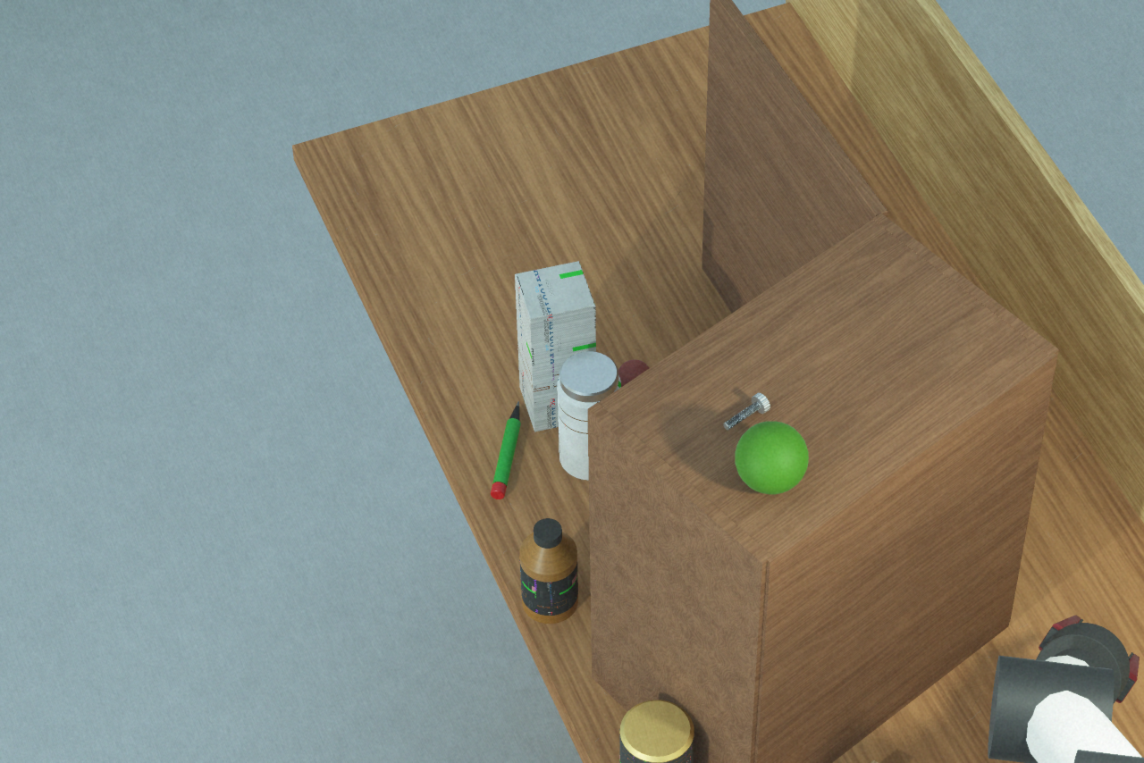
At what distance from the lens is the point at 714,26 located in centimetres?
302.3

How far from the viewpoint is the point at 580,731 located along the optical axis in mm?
2914

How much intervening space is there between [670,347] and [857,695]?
23.13 inches

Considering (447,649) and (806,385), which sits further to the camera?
(447,649)

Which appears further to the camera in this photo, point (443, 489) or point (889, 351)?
point (443, 489)

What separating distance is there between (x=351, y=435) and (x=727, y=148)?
1193 millimetres

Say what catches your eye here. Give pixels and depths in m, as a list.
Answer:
- ball [771,457]: 2.504 m
- box [550,333]: 3.056 m

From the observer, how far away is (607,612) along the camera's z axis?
2.834m

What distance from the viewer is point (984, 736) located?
2.902 metres

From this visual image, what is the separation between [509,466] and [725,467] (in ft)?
1.951

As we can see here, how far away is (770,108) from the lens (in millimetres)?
2949

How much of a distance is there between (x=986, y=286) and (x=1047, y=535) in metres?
0.366

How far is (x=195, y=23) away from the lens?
4.734m

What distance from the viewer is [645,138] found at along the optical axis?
3480 mm

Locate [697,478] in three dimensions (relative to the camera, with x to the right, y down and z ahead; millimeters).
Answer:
(115, 89, 2565)

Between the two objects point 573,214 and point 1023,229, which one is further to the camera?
point 573,214

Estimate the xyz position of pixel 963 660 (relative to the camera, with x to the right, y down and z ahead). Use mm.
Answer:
(415, 296, 2963)

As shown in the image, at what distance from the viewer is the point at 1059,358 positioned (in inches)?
124.50
